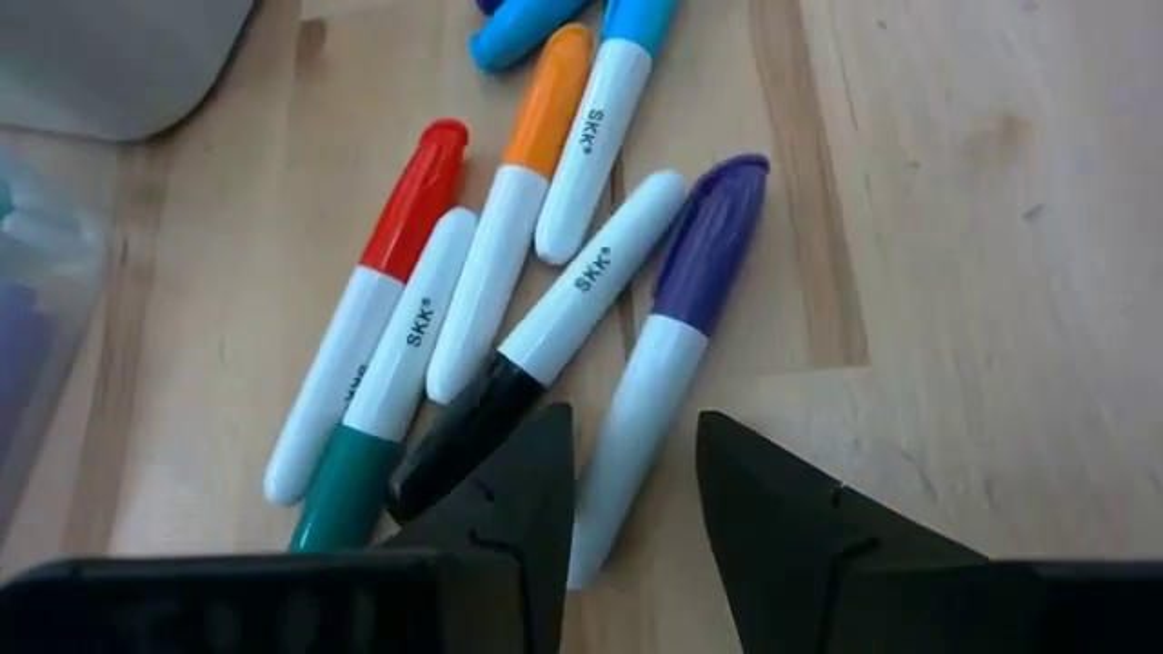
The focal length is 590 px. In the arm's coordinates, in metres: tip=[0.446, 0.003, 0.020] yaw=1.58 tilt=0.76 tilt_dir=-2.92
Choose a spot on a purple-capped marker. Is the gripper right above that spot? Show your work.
Purple-capped marker: pixel (713, 237)
Where the gripper would land: (641, 434)
Gap right in the image ~ 0.016 m
Gap up in the image ~ 0.034 m
Image right, in the arm's axes = (cos(yaw), sin(yaw)) = (cos(1.58), sin(1.58)) = (-0.009, 1.000)
Image up, in the arm's axes = (-sin(yaw), cos(yaw)) = (-1.000, -0.009)
Move = gap right * image right + gap up * image up = 0.016 * (-0.009, 1.000) + 0.034 * (-1.000, -0.009) = (-0.034, 0.016) m
New position = tip + move = (0.446, 0.003) + (-0.034, 0.016) = (0.412, 0.019) m
Length of the move = sqrt((-0.034)**2 + 0.016**2) = 0.038 m
Lined up (within 0.02 m)? 0.038 >= 0.02, so no
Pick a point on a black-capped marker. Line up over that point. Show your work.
Black-capped marker: pixel (469, 422)
Where the gripper would land: (641, 434)
Gap right in the image ~ -0.031 m
Gap up in the image ~ 0.001 m
Image right, in the arm's axes = (cos(yaw), sin(yaw)) = (cos(1.58), sin(1.58)) = (-0.009, 1.000)
Image up, in the arm's axes = (-sin(yaw), cos(yaw)) = (-1.000, -0.009)
Move = gap right * image right + gap up * image up = -0.031 * (-0.009, 1.000) + 0.001 * (-1.000, -0.009) = (-0.001, -0.031) m
New position = tip + move = (0.446, 0.003) + (-0.001, -0.031) = (0.445, -0.028) m
Length of the move = sqrt((-0.001)**2 + (-0.031)**2) = 0.031 m
Lined up before moving (within 0.02 m)? 0.031 >= 0.02, so no
